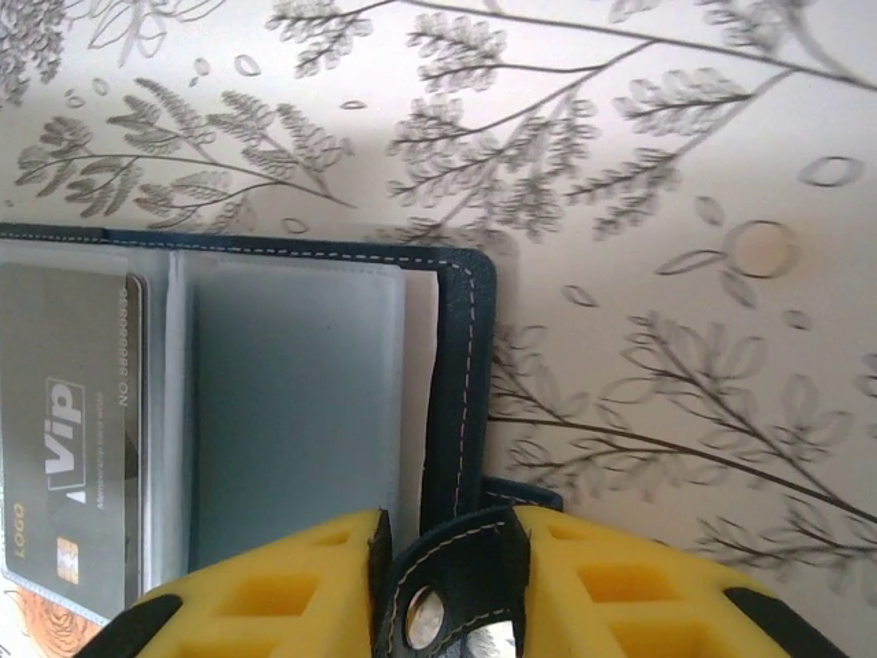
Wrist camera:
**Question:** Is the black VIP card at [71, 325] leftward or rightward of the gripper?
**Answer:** left

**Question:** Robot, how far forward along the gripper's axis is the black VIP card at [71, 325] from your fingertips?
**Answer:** 4.1 cm

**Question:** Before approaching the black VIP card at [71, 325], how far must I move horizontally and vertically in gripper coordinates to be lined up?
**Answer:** 8.6 cm left and 2.1 cm up

